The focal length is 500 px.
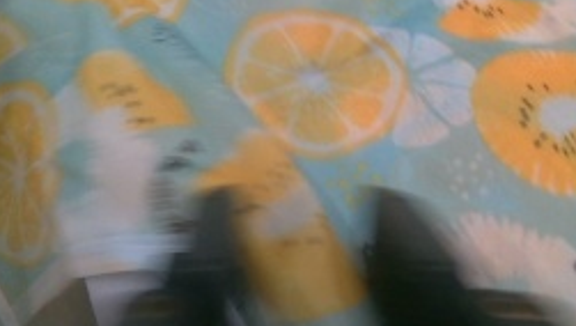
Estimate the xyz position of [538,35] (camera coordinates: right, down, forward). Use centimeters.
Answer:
(7.0, -3.6, 14.7)

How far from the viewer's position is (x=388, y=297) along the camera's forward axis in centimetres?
7.8

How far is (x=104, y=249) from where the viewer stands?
0.098 meters

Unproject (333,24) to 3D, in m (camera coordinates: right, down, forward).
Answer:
(0.014, -0.042, 0.157)

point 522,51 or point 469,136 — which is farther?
point 522,51

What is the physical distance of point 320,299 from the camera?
3.48 inches

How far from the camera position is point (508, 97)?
0.128 m

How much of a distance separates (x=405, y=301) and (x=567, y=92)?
82mm

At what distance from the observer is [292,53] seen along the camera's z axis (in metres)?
0.147

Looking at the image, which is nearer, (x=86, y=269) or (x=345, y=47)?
(x=86, y=269)

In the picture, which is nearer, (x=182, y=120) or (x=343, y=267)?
(x=343, y=267)

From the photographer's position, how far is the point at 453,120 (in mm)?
122

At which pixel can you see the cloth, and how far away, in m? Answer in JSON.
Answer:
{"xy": [292, 255], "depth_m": 0.094}

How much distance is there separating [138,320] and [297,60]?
3.85 inches

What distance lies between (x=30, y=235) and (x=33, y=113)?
4.2 cm

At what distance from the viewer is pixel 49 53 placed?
0.154 metres

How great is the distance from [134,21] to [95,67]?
2.5 cm

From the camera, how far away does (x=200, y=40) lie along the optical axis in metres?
0.154
